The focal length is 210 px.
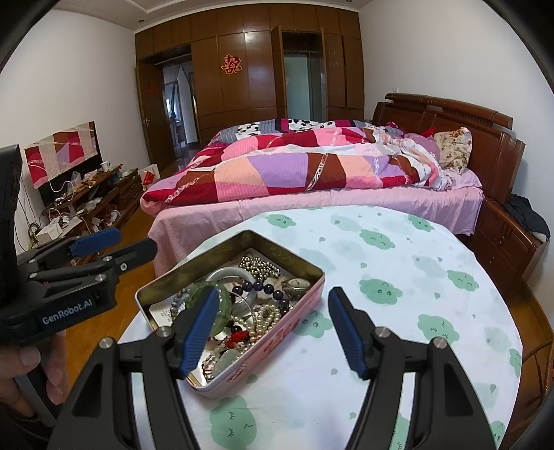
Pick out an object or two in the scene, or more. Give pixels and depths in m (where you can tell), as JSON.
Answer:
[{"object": "green bangle", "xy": [194, 289]}, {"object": "wooden nightstand", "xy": [509, 242]}, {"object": "tin", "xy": [277, 343], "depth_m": 0.213}]

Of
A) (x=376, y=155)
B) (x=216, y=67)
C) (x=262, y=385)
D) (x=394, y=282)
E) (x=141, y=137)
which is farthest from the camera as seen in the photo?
(x=141, y=137)

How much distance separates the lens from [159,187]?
2.810 ft

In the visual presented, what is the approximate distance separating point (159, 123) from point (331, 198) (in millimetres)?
3558

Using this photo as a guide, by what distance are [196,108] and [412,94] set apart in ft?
9.493

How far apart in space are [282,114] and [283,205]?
8.331 feet

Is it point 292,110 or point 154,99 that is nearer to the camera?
point 154,99

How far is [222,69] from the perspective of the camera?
2316 millimetres

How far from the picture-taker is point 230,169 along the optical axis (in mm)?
865

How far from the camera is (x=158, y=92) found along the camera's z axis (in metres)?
2.753

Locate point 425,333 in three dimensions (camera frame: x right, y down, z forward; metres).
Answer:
(0.197, 0.123, 0.196)

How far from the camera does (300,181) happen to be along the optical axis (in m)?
0.850

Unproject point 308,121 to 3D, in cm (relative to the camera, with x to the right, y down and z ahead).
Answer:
(39.3, -119.2, 195.5)

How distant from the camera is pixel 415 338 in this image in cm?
19.5

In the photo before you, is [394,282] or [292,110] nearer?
[394,282]

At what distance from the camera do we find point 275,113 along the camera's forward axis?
2.834 meters

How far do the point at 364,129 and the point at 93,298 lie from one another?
159.7 centimetres

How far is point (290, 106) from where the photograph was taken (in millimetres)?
3382
